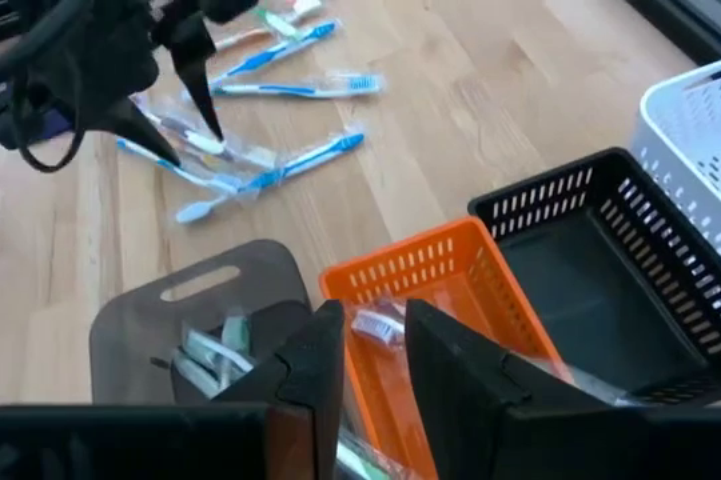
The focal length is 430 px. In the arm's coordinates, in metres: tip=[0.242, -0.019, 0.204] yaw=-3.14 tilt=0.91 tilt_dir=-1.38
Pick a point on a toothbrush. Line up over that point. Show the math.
Toothbrush: at (338, 86)
Going straight down, the gripper lands at: (418, 424)
Error right in the image ≈ -0.047 m
Error up in the image ≈ 0.319 m
Image right, in the arm's axes = (cos(yaw), sin(yaw)) = (cos(-3.14), sin(-3.14)) = (-1.000, -0.002)
Image up, in the arm's axes = (-sin(yaw), cos(yaw)) = (0.002, -1.000)
Move = error right × image right + error up × image up = -0.047 × (-1.000, -0.002) + 0.319 × (0.002, -1.000) = (0.048, -0.319) m
New position = tip + move = (0.242, -0.019) + (0.048, -0.319) = (0.290, -0.338) m
Distance to move = √(0.048² + (-0.319)²) = 0.323 m
Lined up already (within 0.02 m)? 0.323 ≥ 0.02, so no
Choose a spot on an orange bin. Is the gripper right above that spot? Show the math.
Orange bin: at (442, 267)
Going straight down, the gripper lands at: (418, 424)
Error right in the image ≈ 0.028 m
Error up in the image ≈ 0.100 m
Image right, in the arm's axes = (cos(yaw), sin(yaw)) = (cos(-3.14), sin(-3.14)) = (-1.000, -0.002)
Image up, in the arm's axes = (-sin(yaw), cos(yaw)) = (0.002, -1.000)
Move = error right × image right + error up × image up = 0.028 × (-1.000, -0.002) + 0.100 × (0.002, -1.000) = (-0.028, -0.100) m
New position = tip + move = (0.242, -0.019) + (-0.028, -0.100) = (0.214, -0.119) m
Distance to move = √((-0.028)² + (-0.100)²) = 0.104 m
Lined up (within 0.02 m)? 0.104 ≥ 0.02, so no
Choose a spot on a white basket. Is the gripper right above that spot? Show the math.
White basket: at (694, 138)
Going straight down, the gripper lands at: (418, 424)
Error right in the image ≈ 0.221 m
Error up in the image ≈ 0.188 m
Image right, in the arm's axes = (cos(yaw), sin(yaw)) = (cos(-3.14), sin(-3.14)) = (-1.000, -0.002)
Image up, in the arm's axes = (-sin(yaw), cos(yaw)) = (0.002, -1.000)
Move = error right × image right + error up × image up = 0.221 × (-1.000, -0.002) + 0.188 × (0.002, -1.000) = (-0.221, -0.188) m
New position = tip + move = (0.242, -0.019) + (-0.221, -0.188) = (0.021, -0.207) m
Distance to move = √((-0.221)² + (-0.188)²) = 0.290 m
Lined up (within 0.02 m)? 0.290 ≥ 0.02, so no
